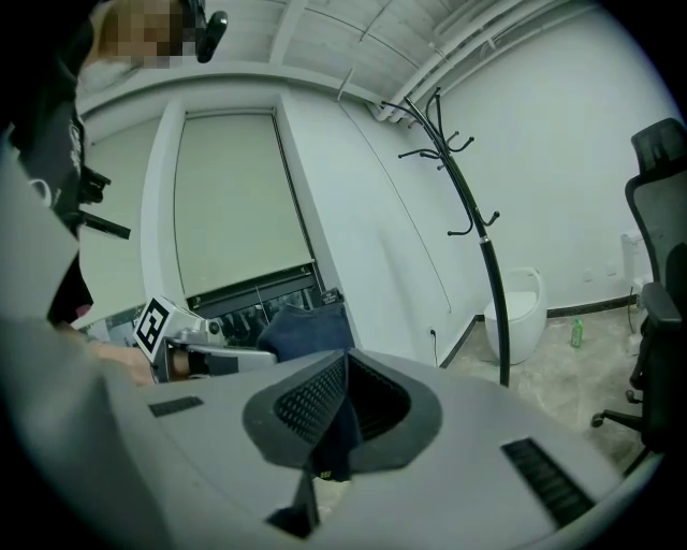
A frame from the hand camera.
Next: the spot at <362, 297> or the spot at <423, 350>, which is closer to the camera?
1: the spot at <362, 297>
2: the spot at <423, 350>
1
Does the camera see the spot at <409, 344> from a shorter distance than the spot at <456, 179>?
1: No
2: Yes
1
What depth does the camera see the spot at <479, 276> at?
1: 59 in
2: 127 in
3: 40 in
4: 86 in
1
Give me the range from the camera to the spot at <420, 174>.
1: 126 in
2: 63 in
2
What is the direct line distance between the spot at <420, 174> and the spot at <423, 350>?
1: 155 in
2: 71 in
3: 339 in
2
